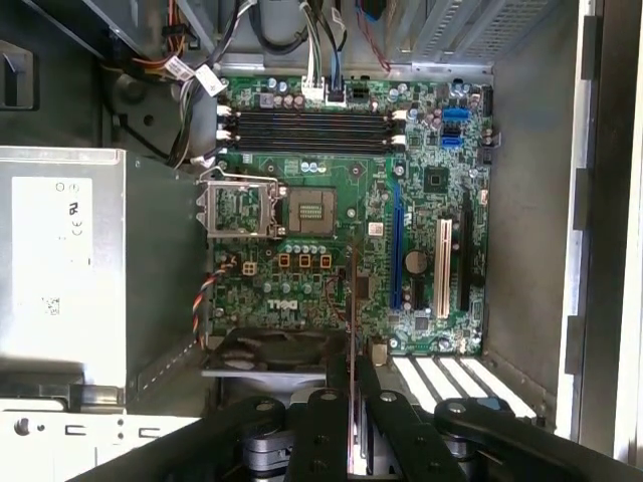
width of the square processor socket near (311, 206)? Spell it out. Four centimetres.
